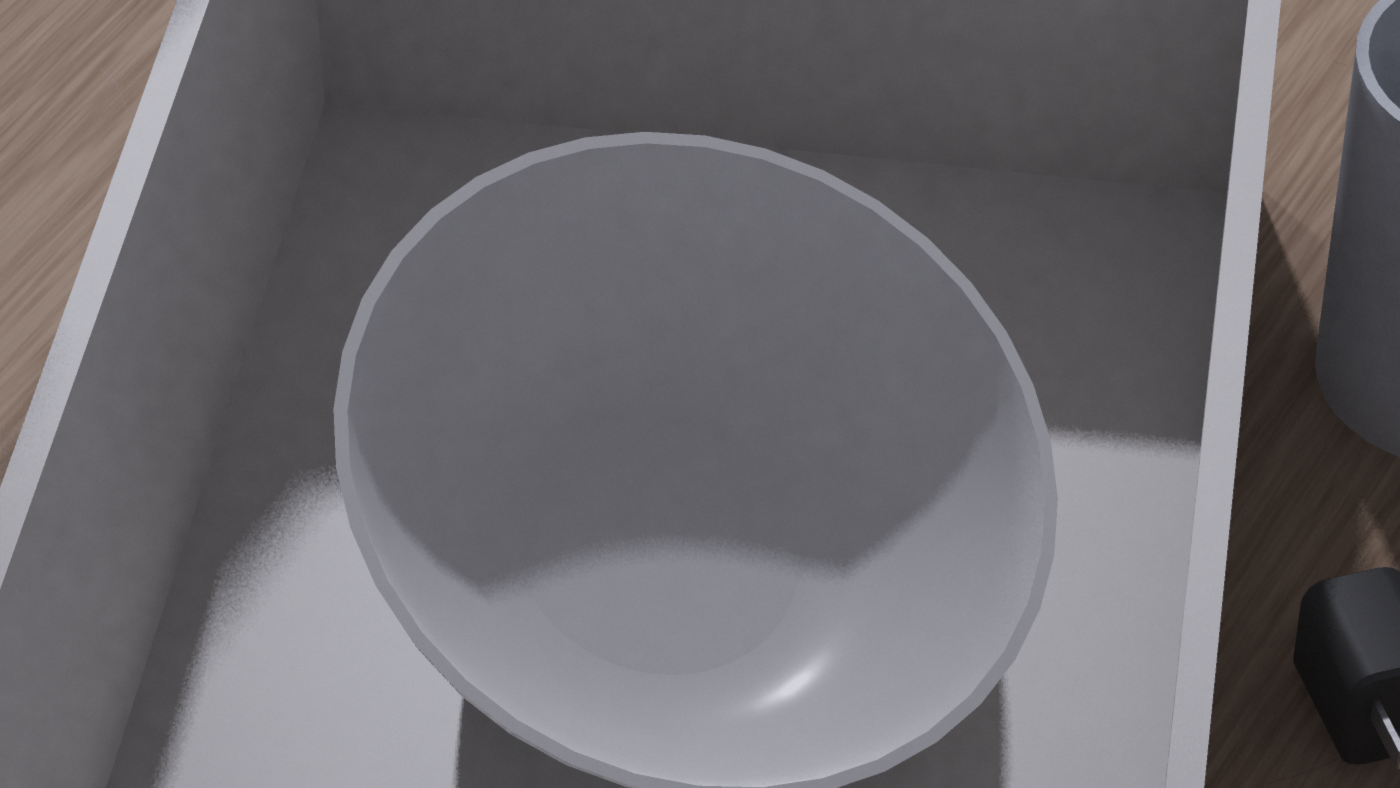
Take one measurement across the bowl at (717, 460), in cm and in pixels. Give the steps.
Real size ≈ 16.0 cm
Edge pixels: (336, 460), (1052, 460)
Size in the image = 1052 − 336 = 716 px
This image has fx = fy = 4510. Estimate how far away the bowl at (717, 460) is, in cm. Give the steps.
Distance = focal length × real size ÷ size in the image = 4510 × 16.0 ÷ 716 = 100.8 cm
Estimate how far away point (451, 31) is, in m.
1.199
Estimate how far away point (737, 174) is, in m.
1.015
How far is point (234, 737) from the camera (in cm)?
106.5
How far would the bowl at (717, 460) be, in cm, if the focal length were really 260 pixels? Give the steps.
Distance = focal length × real size ÷ size in the image = 260 × 16.0 ÷ 716 = 5.8 cm
